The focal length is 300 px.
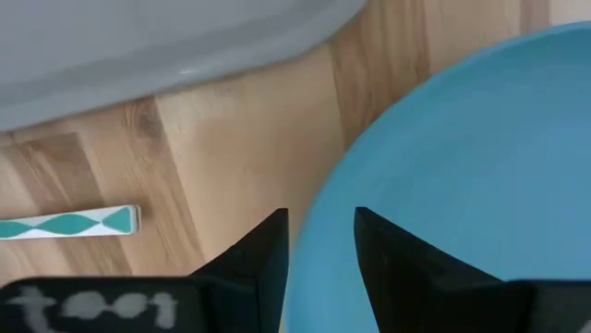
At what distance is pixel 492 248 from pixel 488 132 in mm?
63

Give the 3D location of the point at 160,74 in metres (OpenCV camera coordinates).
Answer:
(-0.063, -0.044, 0.137)

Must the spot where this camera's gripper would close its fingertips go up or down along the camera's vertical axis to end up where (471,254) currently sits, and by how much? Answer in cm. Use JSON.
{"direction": "down", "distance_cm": 2.6}

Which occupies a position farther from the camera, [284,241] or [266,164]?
[266,164]

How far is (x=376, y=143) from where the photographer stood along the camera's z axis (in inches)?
5.41

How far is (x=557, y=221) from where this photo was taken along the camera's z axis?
15.0cm

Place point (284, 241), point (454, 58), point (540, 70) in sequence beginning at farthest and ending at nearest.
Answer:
point (454, 58) > point (540, 70) > point (284, 241)

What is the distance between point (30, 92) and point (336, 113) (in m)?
0.145

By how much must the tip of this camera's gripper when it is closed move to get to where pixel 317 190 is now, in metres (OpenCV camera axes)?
(0.000, -0.008, 0.051)

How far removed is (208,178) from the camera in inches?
6.16

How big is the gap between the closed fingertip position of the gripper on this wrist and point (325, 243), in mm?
45

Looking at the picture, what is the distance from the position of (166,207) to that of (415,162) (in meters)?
0.129

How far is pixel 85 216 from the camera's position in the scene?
5.90 inches

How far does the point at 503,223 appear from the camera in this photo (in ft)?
0.498

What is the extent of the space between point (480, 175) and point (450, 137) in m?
0.027

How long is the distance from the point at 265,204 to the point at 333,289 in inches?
2.28

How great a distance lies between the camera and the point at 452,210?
15.0 cm

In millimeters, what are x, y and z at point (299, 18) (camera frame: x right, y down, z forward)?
(1, -68, 134)

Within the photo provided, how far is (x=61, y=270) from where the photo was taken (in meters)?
0.167

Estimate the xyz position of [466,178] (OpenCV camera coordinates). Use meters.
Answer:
(0.083, 0.005, 0.146)

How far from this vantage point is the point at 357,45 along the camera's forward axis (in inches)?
5.60

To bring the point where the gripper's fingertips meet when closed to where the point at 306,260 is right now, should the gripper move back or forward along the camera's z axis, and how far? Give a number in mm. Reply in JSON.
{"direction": "forward", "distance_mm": 41}

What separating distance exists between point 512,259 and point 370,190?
0.088m

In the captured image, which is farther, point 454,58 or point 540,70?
point 454,58

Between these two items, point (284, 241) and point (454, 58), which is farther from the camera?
point (454, 58)

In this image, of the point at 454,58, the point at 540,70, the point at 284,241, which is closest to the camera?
the point at 284,241

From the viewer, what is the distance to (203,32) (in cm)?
13.8
